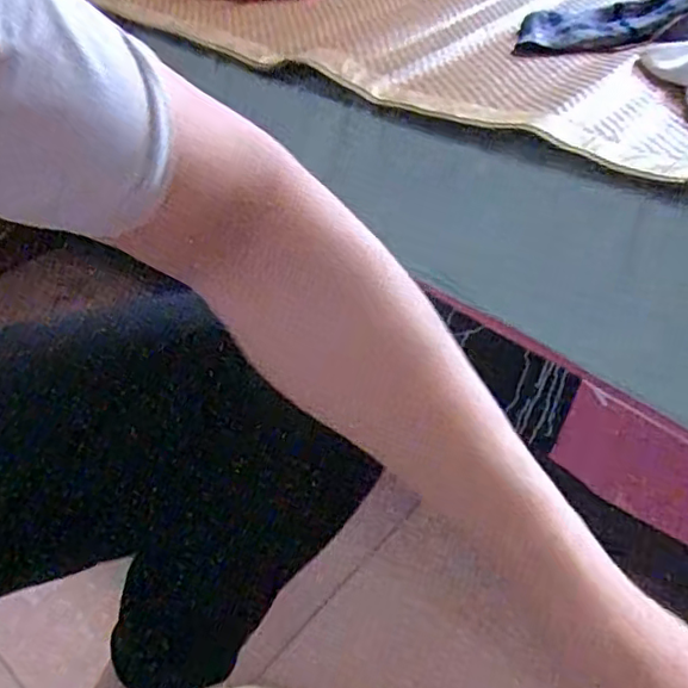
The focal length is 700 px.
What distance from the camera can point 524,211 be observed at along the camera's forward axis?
66.4 cm

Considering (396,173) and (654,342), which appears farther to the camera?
(396,173)

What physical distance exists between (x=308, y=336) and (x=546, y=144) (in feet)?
1.34

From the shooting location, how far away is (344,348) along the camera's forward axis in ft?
1.13

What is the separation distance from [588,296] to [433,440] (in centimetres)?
35.8

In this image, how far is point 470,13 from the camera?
90.4cm

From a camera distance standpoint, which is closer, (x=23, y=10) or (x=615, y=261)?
(x=23, y=10)

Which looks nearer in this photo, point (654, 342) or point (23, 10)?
point (23, 10)

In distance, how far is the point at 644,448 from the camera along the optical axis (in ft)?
2.05

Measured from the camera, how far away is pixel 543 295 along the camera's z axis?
0.66 metres

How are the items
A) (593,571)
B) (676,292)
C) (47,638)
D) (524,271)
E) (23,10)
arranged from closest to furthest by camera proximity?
(23,10) → (593,571) → (676,292) → (524,271) → (47,638)

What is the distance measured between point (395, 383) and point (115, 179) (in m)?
0.16

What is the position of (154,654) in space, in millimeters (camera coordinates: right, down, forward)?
(-141, 229, 524)

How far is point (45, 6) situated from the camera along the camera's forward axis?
232 millimetres

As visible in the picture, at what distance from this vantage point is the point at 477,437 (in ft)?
1.08

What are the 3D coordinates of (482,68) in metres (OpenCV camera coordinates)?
(0.160, -0.320, 0.807)

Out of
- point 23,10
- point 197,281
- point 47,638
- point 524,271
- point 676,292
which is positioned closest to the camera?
point 23,10

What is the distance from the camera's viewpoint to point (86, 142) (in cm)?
25.1

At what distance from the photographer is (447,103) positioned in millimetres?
724

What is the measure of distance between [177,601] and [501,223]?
441 millimetres

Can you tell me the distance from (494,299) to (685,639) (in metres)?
0.40

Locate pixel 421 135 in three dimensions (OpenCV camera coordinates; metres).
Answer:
(0.081, -0.219, 0.731)

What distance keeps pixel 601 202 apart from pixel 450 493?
38.0 centimetres
